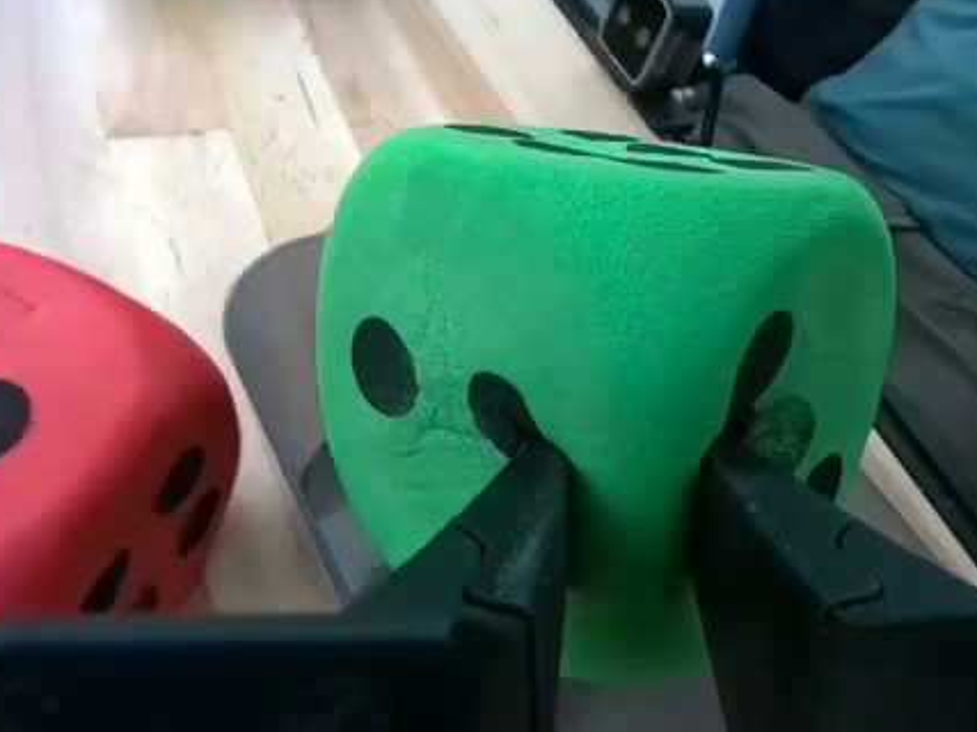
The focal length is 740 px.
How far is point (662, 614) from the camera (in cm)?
9.7
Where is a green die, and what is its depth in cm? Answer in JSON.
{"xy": [612, 296], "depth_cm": 8.6}
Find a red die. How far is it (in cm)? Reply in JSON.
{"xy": [33, 426], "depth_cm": 12.8}
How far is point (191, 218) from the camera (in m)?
0.265
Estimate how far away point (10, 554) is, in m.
0.117
